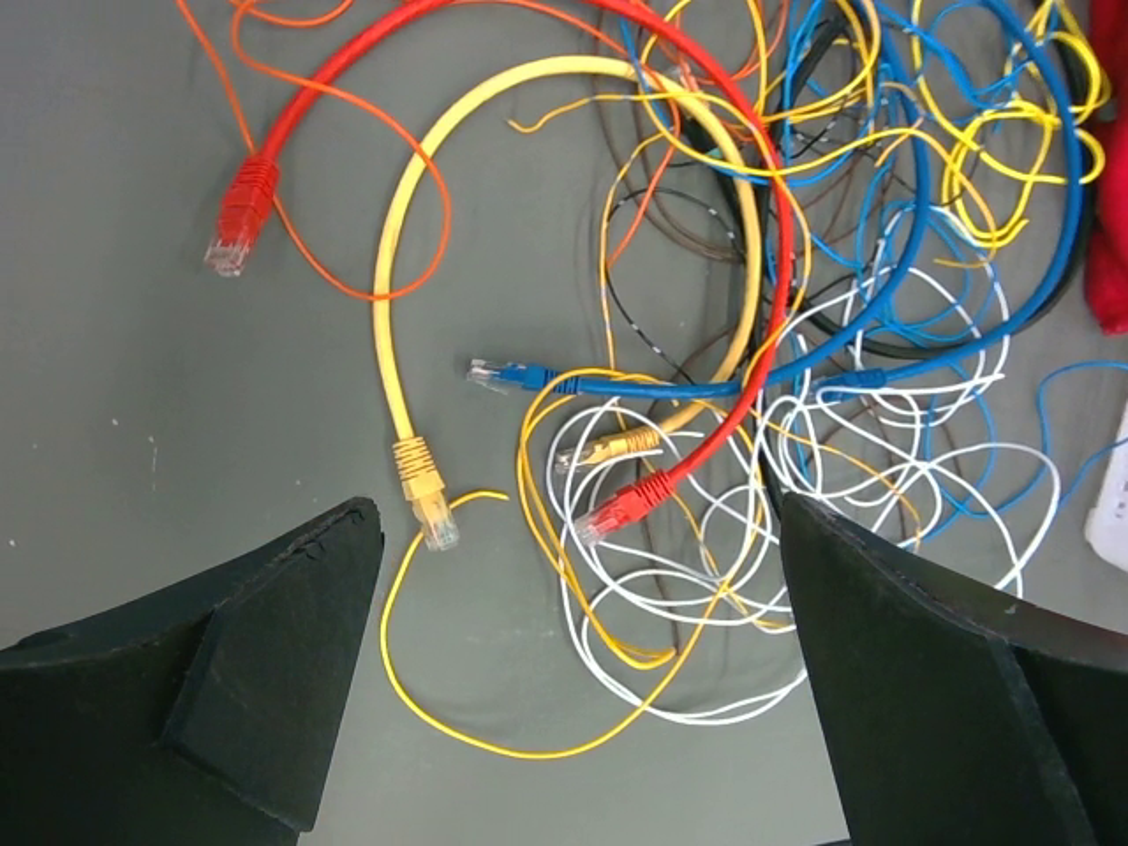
<question>If the red plug near (244, 210) is nudged a bit to the right in the camera view, does the horizontal gap between it and the yellow plug near (416, 467) shrink?</question>
<answer>yes</answer>
<question>After rotating the photo 90 degrees counterclockwise, is the red plug near (244, 210) higher or lower than the yellow plug near (416, 467)?</question>
<answer>lower</answer>
<question>Does a band rising from the image's bottom edge touch the red plug near (244, 210) before it touches the yellow plug near (416, 467)?</question>
<answer>no</answer>
